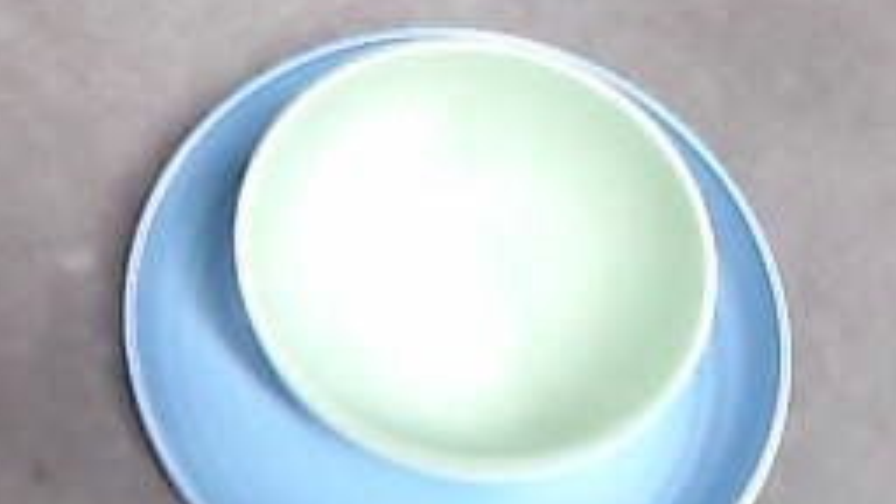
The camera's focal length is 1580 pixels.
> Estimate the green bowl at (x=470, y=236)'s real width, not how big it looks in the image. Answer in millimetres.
136
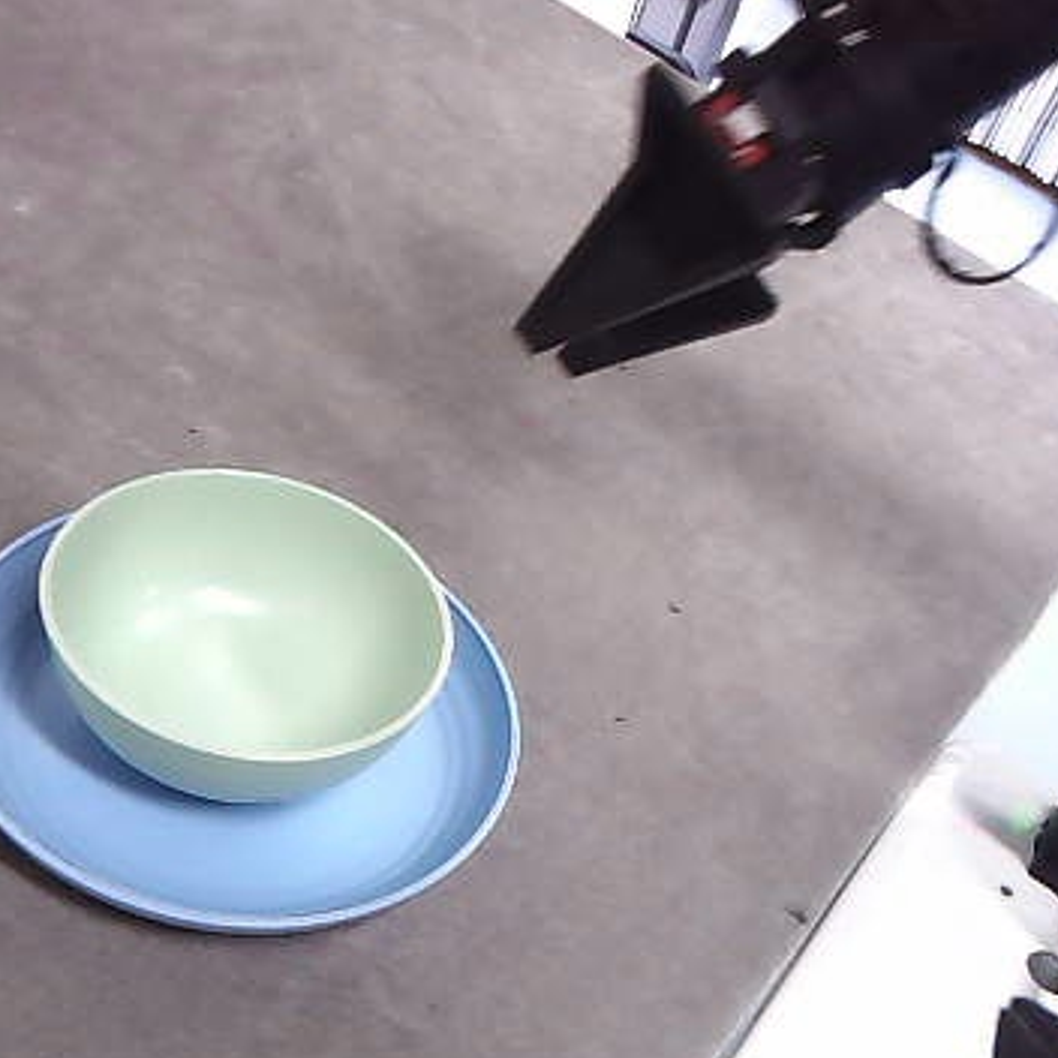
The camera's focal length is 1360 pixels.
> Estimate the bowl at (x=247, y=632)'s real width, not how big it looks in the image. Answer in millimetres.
134
